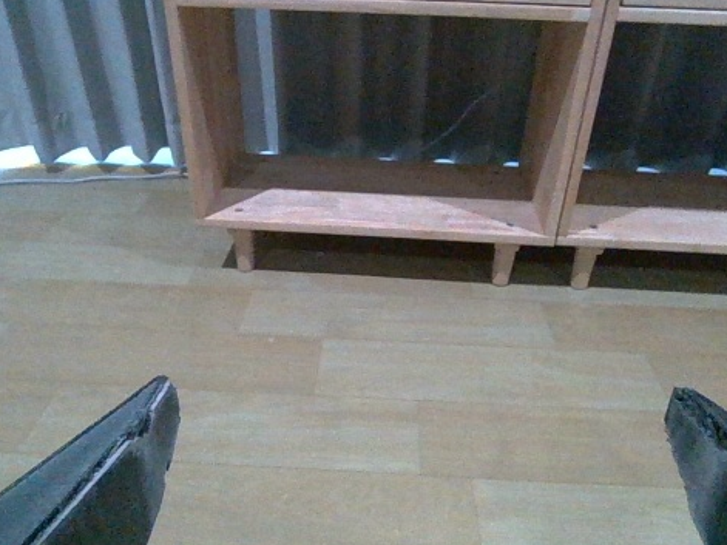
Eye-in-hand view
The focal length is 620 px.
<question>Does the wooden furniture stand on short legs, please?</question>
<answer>Yes, it does.</answer>
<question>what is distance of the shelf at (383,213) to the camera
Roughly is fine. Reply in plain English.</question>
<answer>Close to 1083 millimetres.</answer>
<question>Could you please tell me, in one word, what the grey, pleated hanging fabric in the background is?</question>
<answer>Curtain</answer>
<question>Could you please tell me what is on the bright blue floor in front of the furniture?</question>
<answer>The floor is light brown, and it's bare.</answer>
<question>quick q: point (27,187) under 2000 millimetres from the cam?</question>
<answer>yes</answer>
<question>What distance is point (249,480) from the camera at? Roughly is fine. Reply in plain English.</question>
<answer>Point (249,480) sits about 739 millimetres away.</answer>
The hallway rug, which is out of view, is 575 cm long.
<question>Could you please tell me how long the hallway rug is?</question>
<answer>The hallway rug is 575 cm long.</answer>
